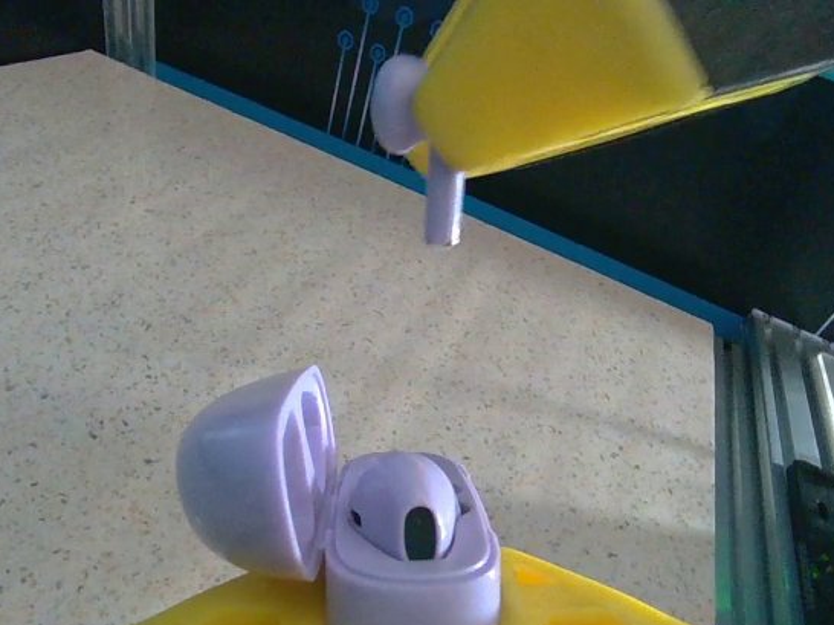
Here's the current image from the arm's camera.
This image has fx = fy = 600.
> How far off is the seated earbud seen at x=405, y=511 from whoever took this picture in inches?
2.5
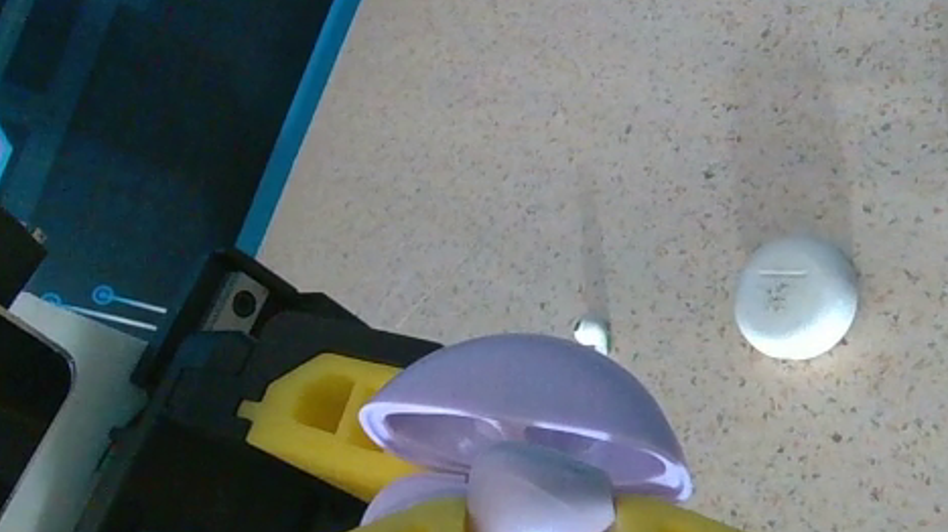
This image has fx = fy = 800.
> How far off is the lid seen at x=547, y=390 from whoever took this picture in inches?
4.1
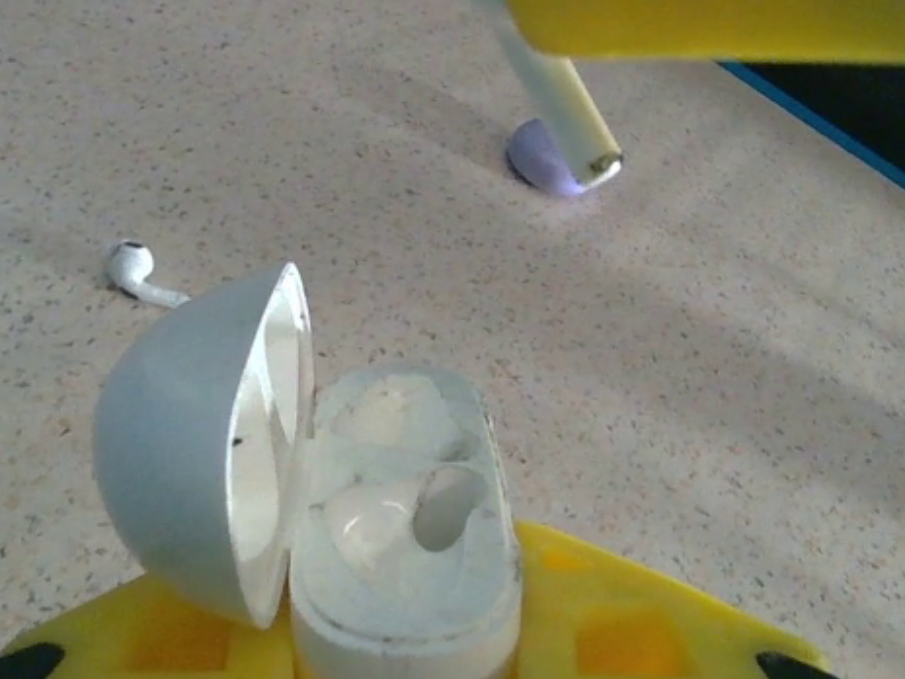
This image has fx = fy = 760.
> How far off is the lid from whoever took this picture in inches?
2.4
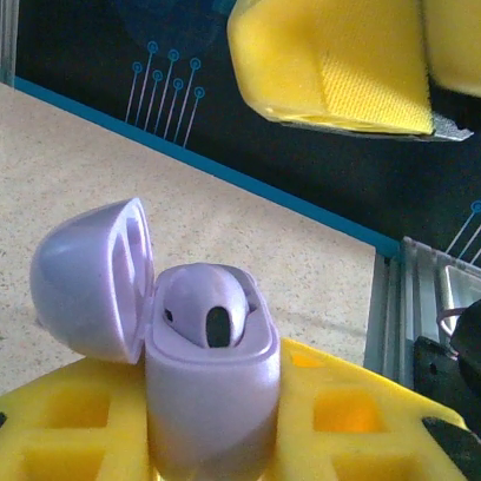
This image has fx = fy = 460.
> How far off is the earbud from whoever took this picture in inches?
2.7
